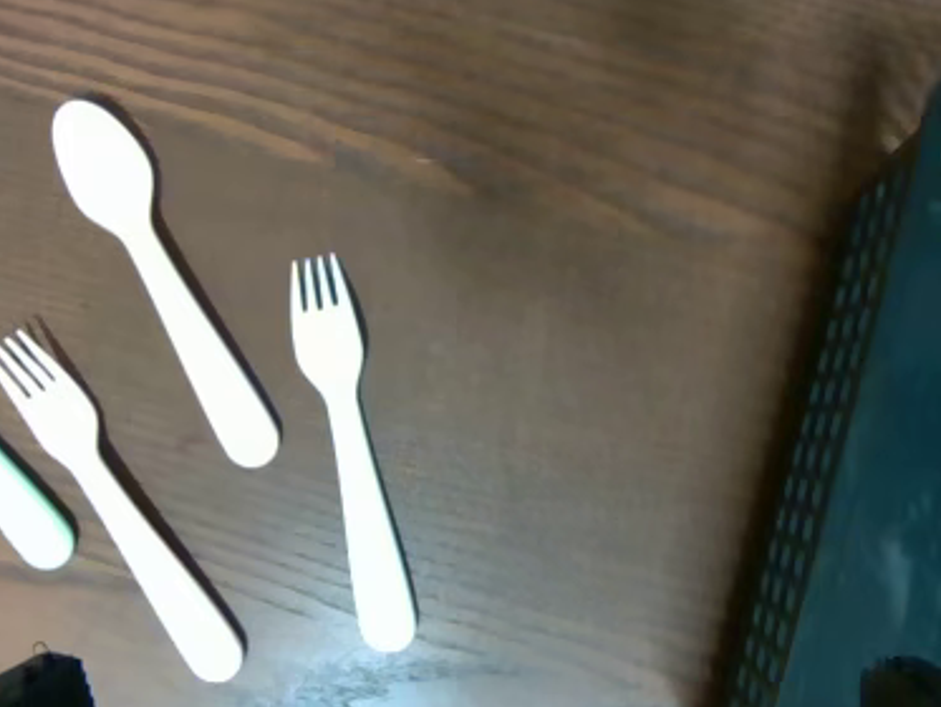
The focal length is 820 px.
If someone wants to set a spoon beside the white spoon seen at 107,167 on the side opposite the gripper, which side, left or right, in the camera's view should they use?
left

After a horizontal flip (left swapped with right), which half of the image would the white plastic fork seen at 49,397 be in, left or right?
right

If a tag for the gripper must sit beside it facing away from the white spoon seen at 107,167, should it go on the gripper's left or right side?
right

Viewed upside down, would the white plastic fork seen at 49,397 look higher in the photo than the white spoon seen at 107,167?
yes

